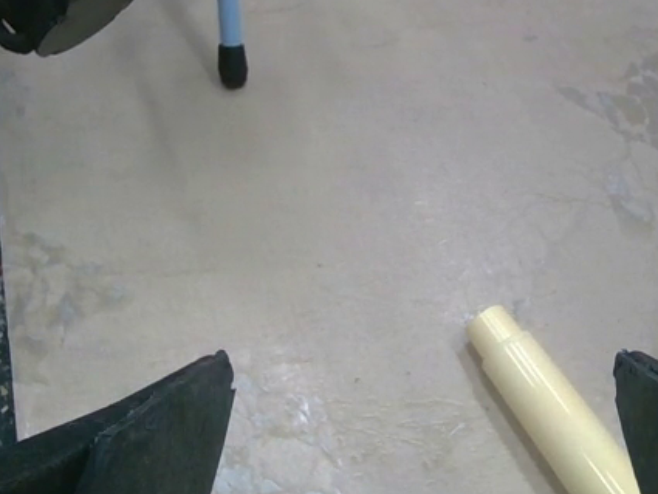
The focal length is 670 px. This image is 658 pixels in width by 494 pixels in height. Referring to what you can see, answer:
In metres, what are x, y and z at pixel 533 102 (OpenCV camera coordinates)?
(0.142, -0.100, 0.448)

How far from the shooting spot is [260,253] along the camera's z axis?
394mm

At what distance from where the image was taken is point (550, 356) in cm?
35.1

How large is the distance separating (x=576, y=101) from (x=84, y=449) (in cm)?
42.9

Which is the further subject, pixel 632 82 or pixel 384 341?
pixel 632 82

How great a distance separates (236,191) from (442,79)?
0.539 feet

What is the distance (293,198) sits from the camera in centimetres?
41.2

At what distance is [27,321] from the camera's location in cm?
37.8

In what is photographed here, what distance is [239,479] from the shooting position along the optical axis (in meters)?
0.330

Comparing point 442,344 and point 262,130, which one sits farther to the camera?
point 262,130

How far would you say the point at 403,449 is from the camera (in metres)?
0.331

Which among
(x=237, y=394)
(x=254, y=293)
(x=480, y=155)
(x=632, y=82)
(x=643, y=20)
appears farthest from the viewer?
(x=643, y=20)

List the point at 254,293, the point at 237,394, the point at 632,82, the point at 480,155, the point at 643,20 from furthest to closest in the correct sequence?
the point at 643,20 > the point at 632,82 > the point at 480,155 > the point at 254,293 > the point at 237,394

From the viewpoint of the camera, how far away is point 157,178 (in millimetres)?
425

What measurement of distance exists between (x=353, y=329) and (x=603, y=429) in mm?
137

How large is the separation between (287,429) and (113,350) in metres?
0.100

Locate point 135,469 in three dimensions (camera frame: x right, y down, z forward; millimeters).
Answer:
(-27, 32, 103)

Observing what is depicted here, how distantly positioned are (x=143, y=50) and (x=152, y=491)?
1.396ft

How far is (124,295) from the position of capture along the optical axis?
383 millimetres

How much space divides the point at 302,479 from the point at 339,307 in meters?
0.091

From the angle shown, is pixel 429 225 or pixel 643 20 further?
pixel 643 20

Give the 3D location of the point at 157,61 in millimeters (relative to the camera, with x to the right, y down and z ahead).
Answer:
(-117, -129, 478)

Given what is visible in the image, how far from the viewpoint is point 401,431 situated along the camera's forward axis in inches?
13.24
